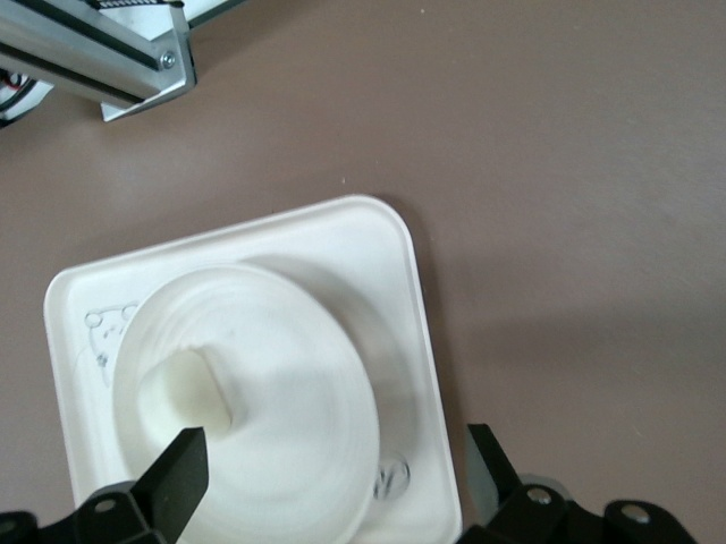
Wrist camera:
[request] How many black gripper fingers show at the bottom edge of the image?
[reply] Two
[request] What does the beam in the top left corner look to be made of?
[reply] It looks like metal, probably aluminium.
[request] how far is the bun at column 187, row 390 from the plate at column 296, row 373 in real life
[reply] approx. 8.7 centimeters
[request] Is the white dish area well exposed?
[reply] It's quite bright and low in contrast, so the white items blend together, but their outlines are still visible.
